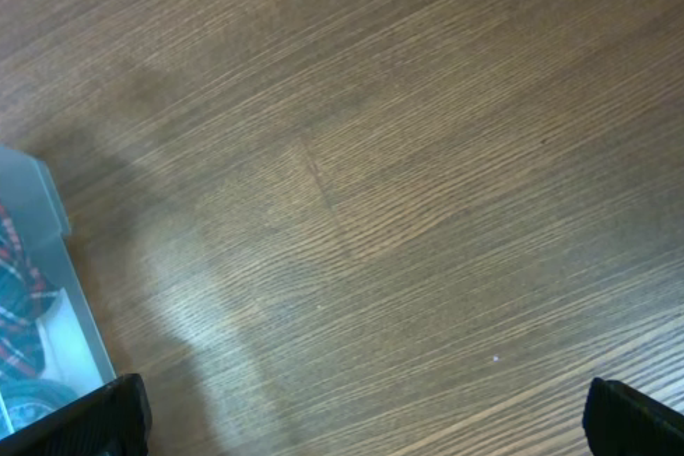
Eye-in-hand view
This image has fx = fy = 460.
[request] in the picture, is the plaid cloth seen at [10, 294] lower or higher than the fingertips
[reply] Higher.
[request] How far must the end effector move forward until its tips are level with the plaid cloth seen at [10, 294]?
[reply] Around 16.4 centimeters.
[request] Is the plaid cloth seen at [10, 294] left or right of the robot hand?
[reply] Left.
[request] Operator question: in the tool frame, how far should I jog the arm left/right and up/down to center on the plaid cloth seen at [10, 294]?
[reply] 22.9 centimeters left; 8.0 centimeters down.
